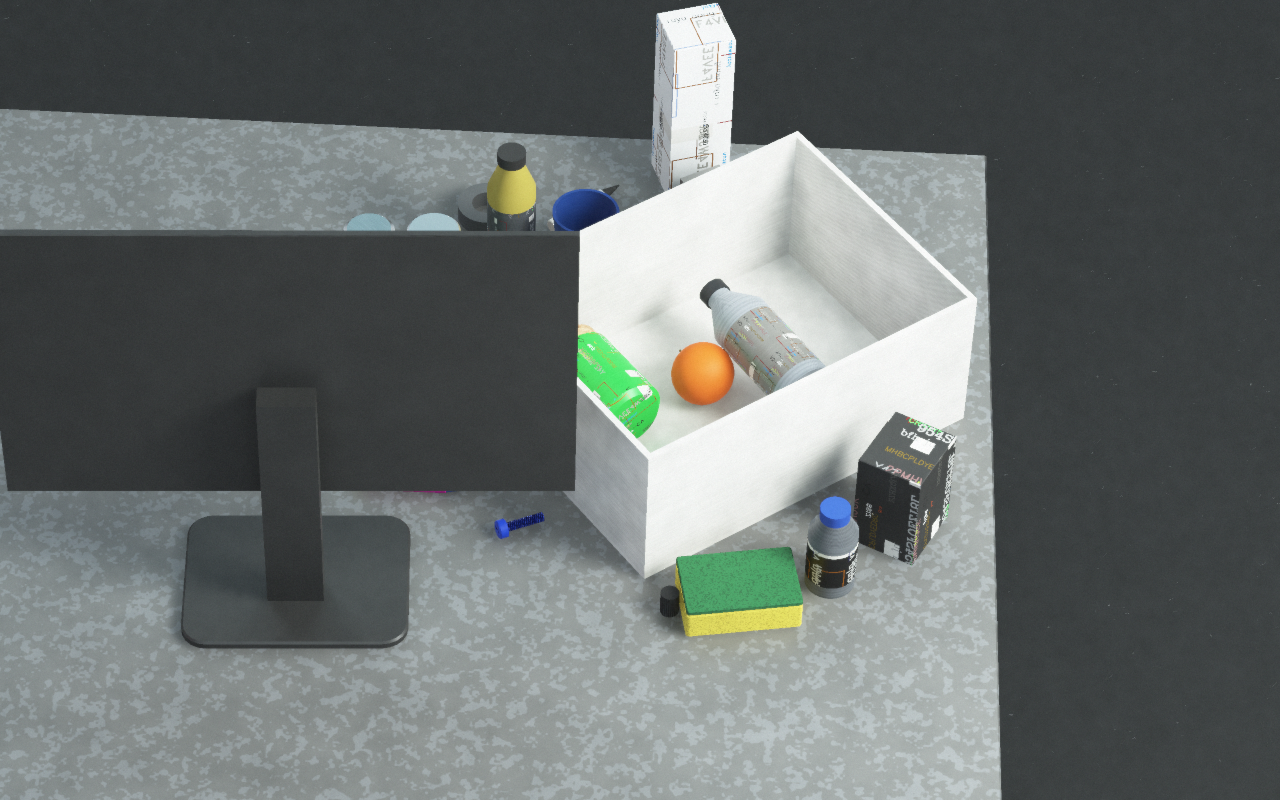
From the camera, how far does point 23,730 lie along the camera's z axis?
388.8 centimetres

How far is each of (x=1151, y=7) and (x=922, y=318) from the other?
5.397ft

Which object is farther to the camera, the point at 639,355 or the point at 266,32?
the point at 266,32

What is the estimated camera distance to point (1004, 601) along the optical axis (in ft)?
16.148

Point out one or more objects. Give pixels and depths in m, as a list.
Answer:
- sponge [738, 591]: 3.984 m

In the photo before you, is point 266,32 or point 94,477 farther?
point 266,32

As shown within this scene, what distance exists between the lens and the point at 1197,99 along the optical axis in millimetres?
5572

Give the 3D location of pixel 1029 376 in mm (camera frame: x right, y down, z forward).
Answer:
(492, -30, 5191)

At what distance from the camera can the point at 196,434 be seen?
3.868 m

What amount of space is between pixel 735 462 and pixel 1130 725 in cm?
96.7

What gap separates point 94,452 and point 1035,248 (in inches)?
71.52

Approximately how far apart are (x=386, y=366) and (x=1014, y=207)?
69.84 inches

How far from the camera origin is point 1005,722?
4.789 m

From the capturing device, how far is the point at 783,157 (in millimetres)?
4261

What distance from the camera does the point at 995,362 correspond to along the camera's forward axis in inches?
204.99

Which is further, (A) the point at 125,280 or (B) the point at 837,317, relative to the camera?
(B) the point at 837,317

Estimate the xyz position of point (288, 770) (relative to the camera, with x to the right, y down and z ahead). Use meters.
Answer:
(-0.331, 0.348, 3.862)

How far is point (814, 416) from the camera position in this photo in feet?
13.272
